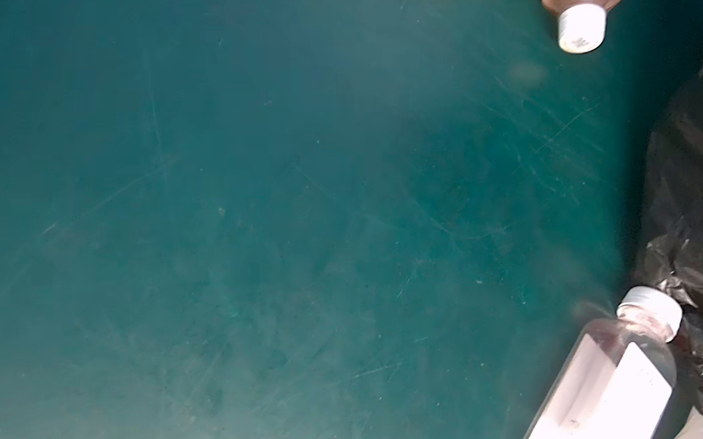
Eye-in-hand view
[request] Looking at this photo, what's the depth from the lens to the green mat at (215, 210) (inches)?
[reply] 9.7 inches
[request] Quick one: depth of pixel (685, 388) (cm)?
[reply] 30.1 centimeters
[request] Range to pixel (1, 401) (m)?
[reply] 0.216 meters
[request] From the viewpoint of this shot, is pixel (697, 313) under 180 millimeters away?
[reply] no
